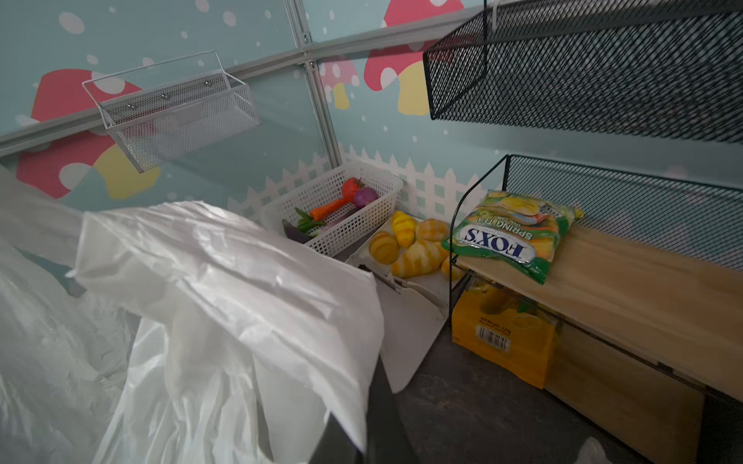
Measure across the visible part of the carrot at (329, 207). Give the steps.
Physical span ≈ 11.7 cm
Edge pixels: (312, 217), (344, 199)
Span in pixels = √((344 - 312)² + (217 - 199)²) = 37 px
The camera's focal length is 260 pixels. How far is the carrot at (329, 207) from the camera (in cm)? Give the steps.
Depth = focal length · physical span / span in pixels = 260 · 11.7 / 37 = 82.2 cm
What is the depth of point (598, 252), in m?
0.333
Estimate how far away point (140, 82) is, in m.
0.548
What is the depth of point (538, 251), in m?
0.317
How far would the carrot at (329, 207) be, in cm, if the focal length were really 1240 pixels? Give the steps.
Depth = focal length · physical span / span in pixels = 1240 · 11.7 / 37 = 392.1 cm
